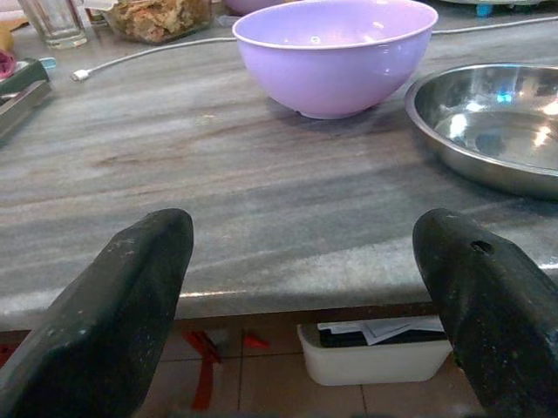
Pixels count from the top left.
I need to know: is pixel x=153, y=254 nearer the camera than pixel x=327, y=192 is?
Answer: Yes
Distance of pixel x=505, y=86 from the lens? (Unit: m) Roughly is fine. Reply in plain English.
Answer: Roughly 0.23 meters from the viewpoint.
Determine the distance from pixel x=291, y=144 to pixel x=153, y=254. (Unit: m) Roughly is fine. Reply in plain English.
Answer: I get 0.18 meters.
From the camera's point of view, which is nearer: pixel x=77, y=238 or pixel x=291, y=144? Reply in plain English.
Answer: Pixel x=77, y=238 is nearer.
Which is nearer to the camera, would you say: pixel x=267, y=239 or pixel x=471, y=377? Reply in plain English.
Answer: The nearer one is pixel x=471, y=377.
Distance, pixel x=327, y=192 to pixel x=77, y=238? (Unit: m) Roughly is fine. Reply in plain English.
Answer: Just about 0.14 meters.
